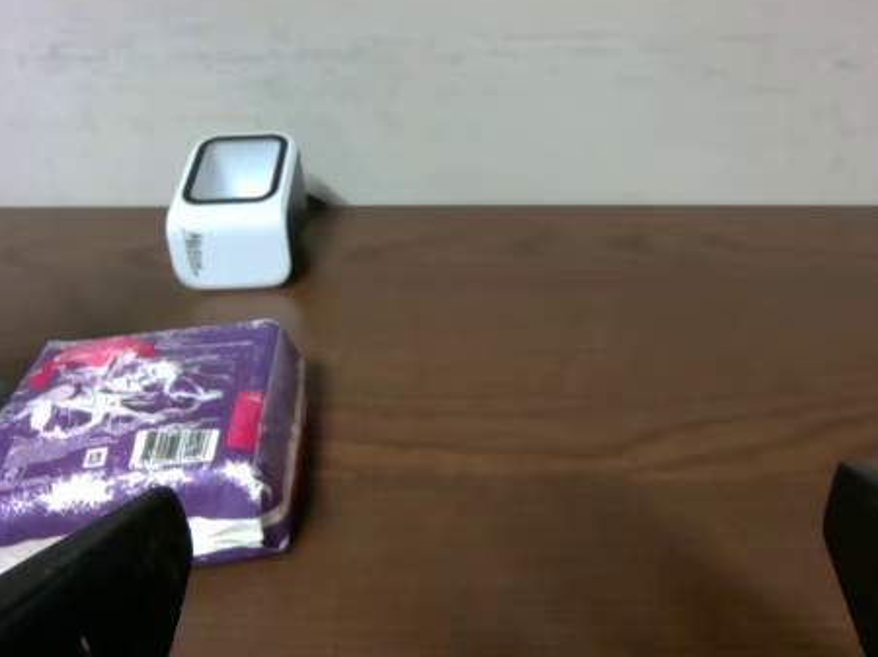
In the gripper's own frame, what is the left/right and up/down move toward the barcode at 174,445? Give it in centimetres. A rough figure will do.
Left: 13 centimetres, then down: 9 centimetres
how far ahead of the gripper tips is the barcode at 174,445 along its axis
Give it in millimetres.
137 millimetres
